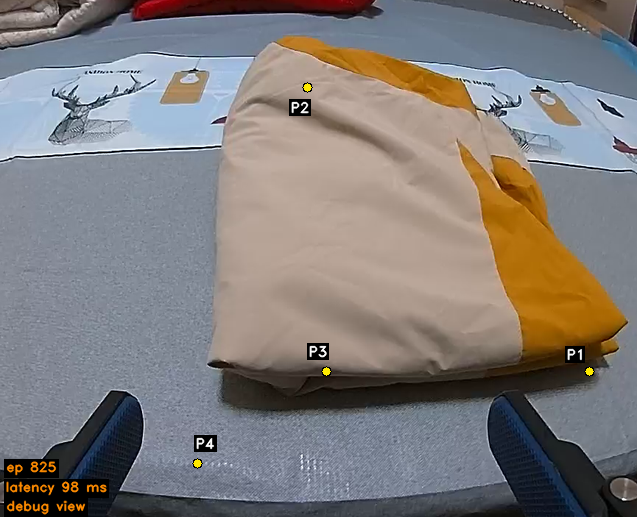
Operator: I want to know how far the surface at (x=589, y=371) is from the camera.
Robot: About 32.0 cm.
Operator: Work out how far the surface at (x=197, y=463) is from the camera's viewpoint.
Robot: 26.0 cm from the camera.
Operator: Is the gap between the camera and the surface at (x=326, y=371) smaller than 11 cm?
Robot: No.
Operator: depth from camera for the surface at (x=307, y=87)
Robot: About 41.0 cm from the camera.
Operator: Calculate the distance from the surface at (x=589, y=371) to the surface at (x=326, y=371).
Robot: 22.9 cm
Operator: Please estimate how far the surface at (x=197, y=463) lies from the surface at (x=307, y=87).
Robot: It's about 33.7 cm.
